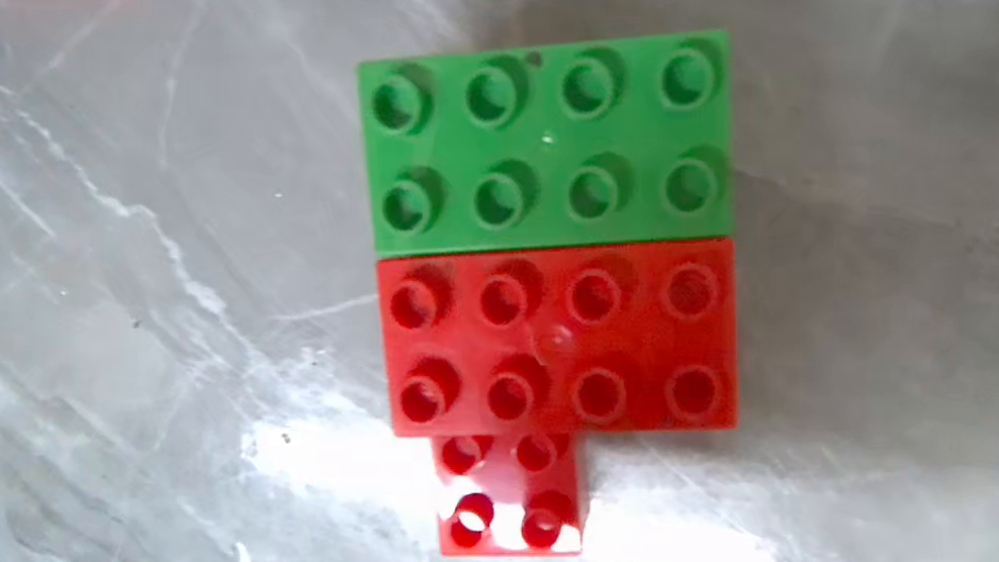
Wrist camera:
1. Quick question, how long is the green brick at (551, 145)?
Approx. 6.3 cm
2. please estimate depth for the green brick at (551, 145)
Approx. 11.7 cm
